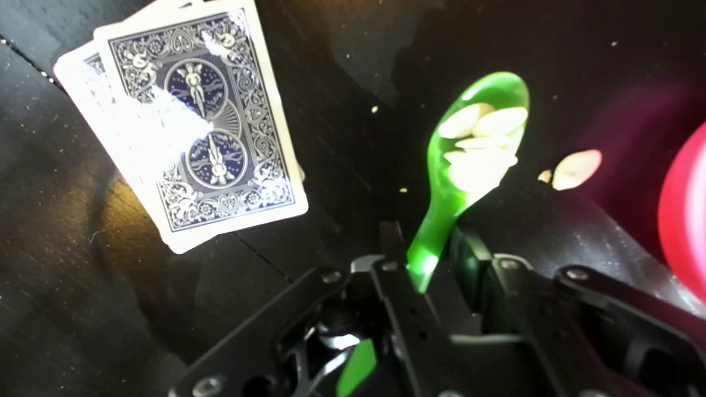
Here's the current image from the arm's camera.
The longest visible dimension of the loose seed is 23 mm.
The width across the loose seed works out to 14 mm.
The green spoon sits 157 mm from the camera.
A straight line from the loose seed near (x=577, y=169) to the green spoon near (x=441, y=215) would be 64 mm long.
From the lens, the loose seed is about 170 mm away.
